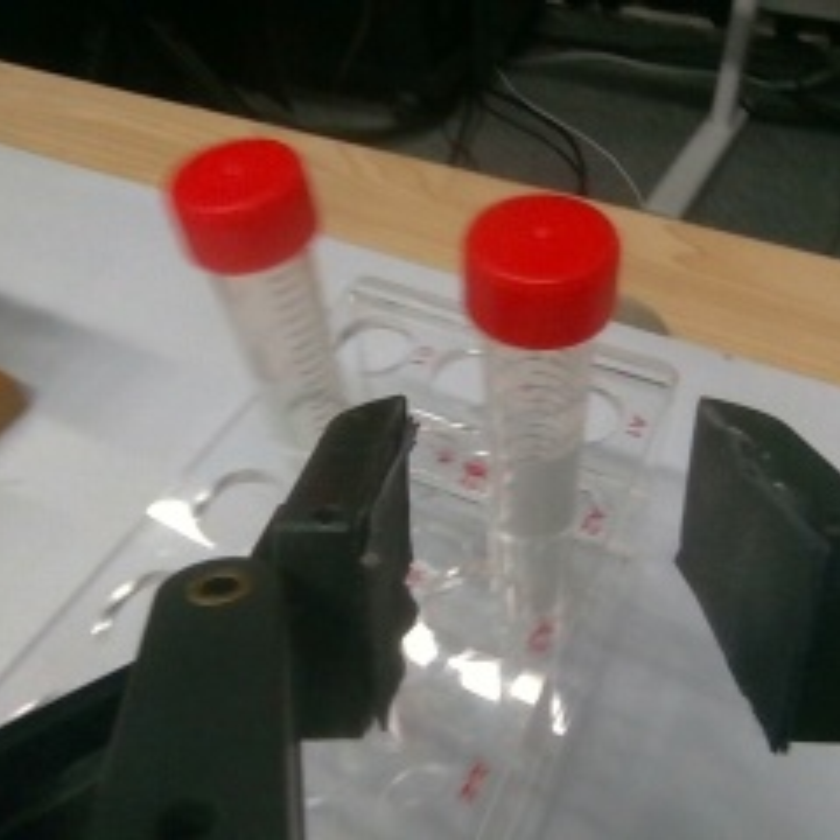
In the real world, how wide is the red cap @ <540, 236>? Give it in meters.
0.018
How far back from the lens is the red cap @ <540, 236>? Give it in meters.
0.097
